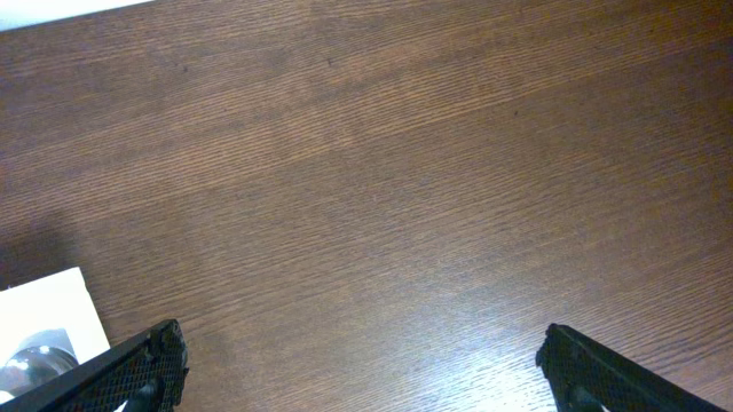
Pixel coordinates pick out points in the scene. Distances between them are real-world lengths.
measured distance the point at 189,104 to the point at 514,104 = 27.1 centimetres
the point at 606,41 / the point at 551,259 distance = 21.1 centimetres
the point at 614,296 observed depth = 32.7 centimetres
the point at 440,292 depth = 30.5 centimetres
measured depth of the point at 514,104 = 32.6 centimetres
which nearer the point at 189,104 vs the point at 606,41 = The point at 189,104
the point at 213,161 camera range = 28.5 centimetres
